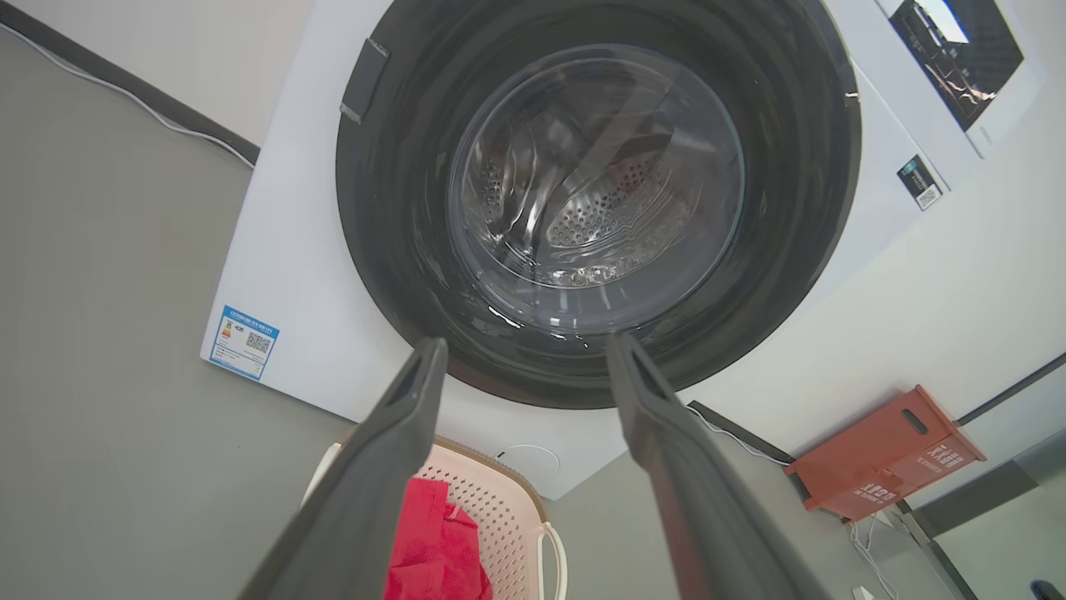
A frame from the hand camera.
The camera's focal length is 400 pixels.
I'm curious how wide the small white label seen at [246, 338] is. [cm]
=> 6.7 centimeters
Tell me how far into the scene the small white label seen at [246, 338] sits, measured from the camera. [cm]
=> 49.2 centimeters
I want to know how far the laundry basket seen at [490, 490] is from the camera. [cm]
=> 54.9 centimeters
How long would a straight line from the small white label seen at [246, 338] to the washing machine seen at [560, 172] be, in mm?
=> 431 millimeters
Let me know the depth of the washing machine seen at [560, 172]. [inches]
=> 16.7 inches
